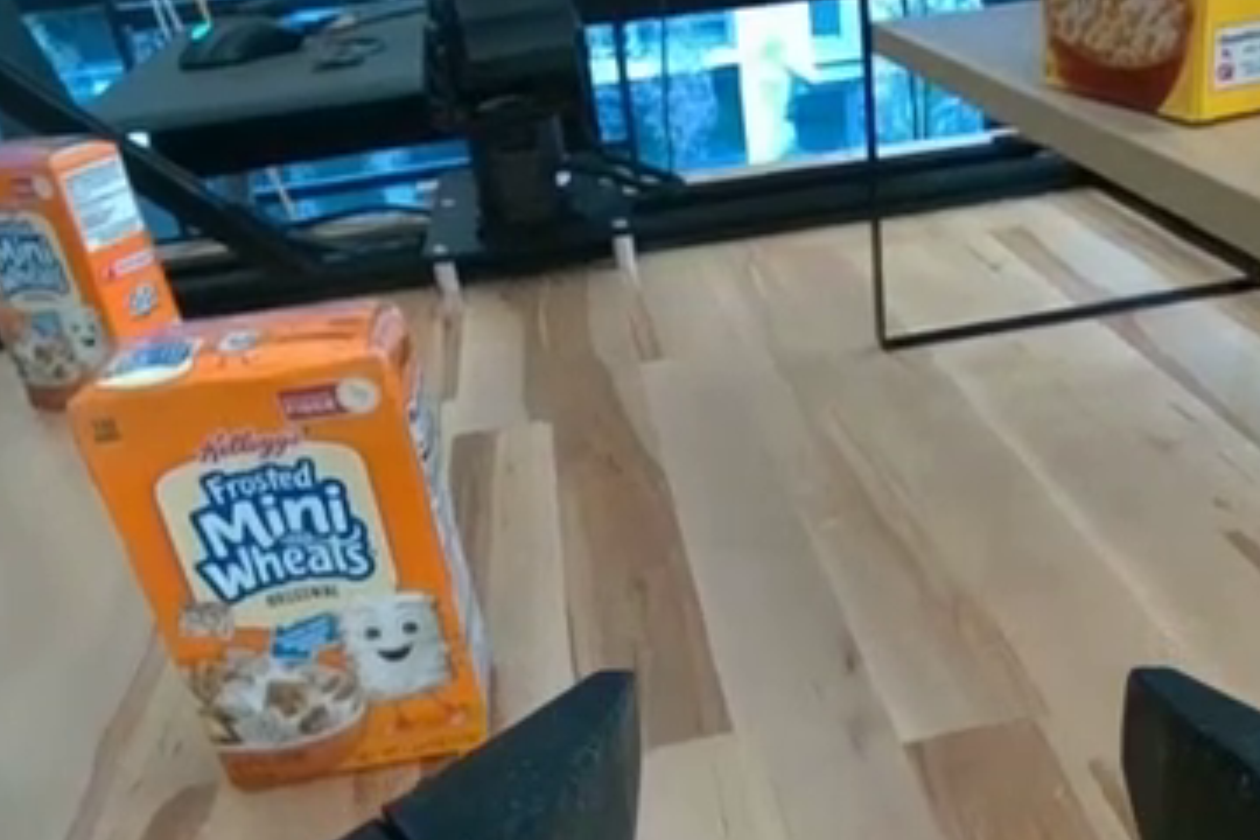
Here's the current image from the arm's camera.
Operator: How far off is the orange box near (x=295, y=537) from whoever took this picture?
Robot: In this image, the depth of the orange box near (x=295, y=537) is roughly 0.284 m.
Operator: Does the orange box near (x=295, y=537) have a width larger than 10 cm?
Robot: no
